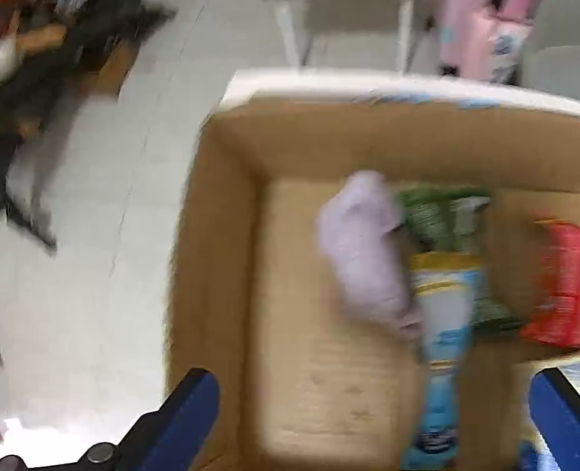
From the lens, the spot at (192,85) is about 4.2 feet away.
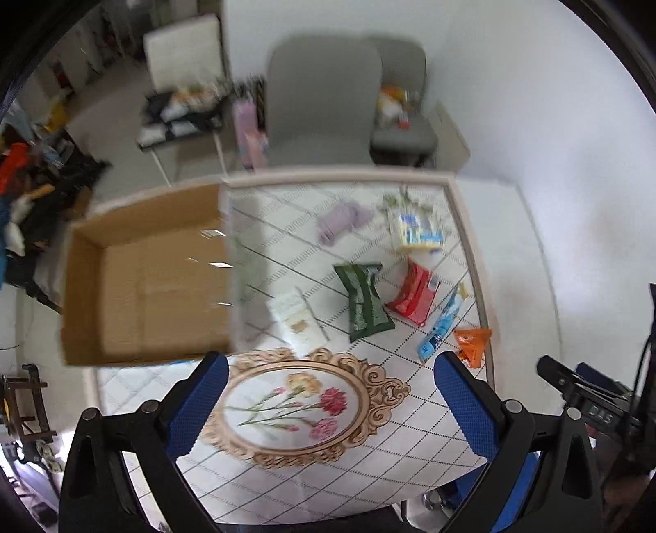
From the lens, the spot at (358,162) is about 2.7 feet away.
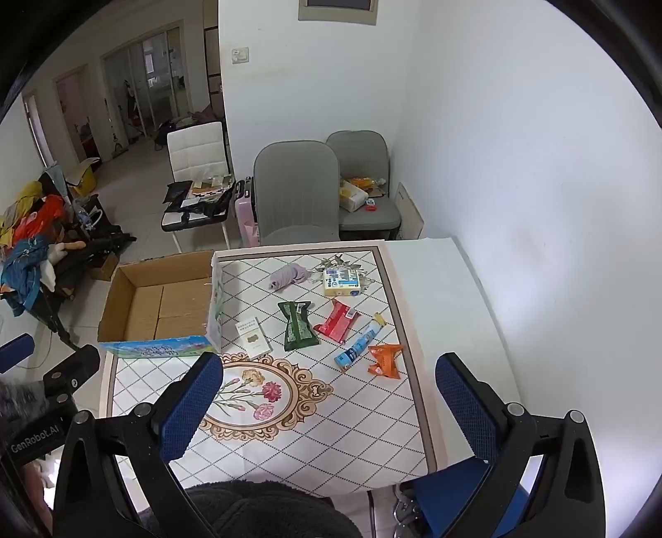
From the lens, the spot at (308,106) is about 3.7 feet away.
